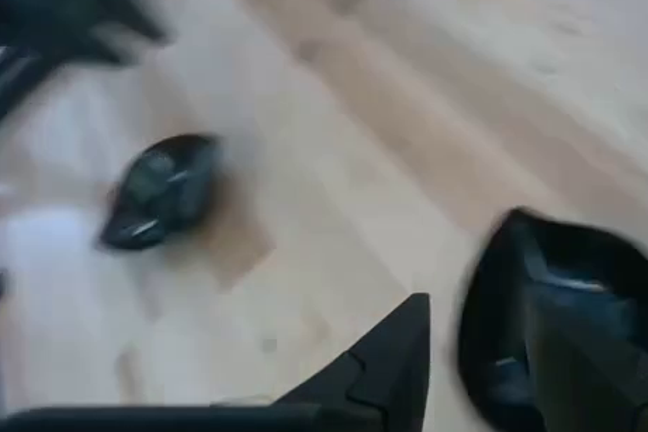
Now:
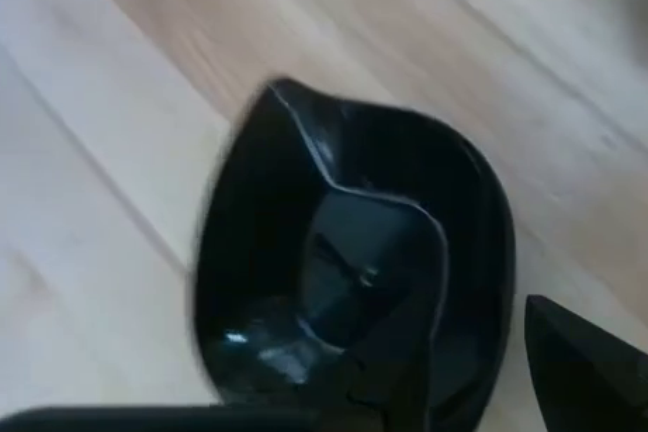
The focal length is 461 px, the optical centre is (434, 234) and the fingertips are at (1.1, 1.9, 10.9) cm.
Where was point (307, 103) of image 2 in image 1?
[526, 224]
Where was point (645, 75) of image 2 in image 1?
out of view
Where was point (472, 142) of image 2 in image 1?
[645, 256]
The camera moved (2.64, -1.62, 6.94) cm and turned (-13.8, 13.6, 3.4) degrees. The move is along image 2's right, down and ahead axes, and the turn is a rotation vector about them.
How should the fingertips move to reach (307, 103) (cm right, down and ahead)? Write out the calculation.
Match in image 1: (526, 224)
Lens distortion: small
Corrected for the turn = (526, 224) rotated by (13.8, -13.6, -3.4) degrees = (412, 109)
Disparity in x = 412 - 307 = 105 px
Pixels from centre = 412 - 434 = -22 px
Depth = (focal length * move right - pixels from centre * move ahead) / disparity = (461 * 2.64 - (-22) * 6.94) / 105 = (1217.04 - (-152.68)) / 105 = 1369.72 / 105 = 13.0 cm
Right of the camera = (x - centre x) * depth / focal length = (307 - 434) * 13.0 / 461 = -3.6 cm
Down from the camera = (y - centre y) * depth / focal length = (103 - 234) * 13.0 / 461 = -3.7 cm
Offset = (right, down, depth) - fingertips = (-3.6, -3.7, 13.0) - (1.1, 1.9, 10.9) = (-4.7, -5.6, 2.1) cm
Between the fingers? no
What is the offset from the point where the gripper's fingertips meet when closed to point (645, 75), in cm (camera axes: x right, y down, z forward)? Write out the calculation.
Match in image 1: out of view, so can't triangulate
Depth: about 12.9 cm
Right of the camera = (x - centre x) * depth / focal length = (645 - 434) * 12.9 / 461 = 5.9 cm
Down from the camera = (y - centre y) * depth / focal length = (75 - 234) * 12.9 / 461 = -4.4 cm
Offset = (right, down, depth) - fingertips = (5.9, -4.4, 12.9) - (1.1, 1.9, 10.9) = (4.8, -6.3, 2.0) cm
Between the fingers? no
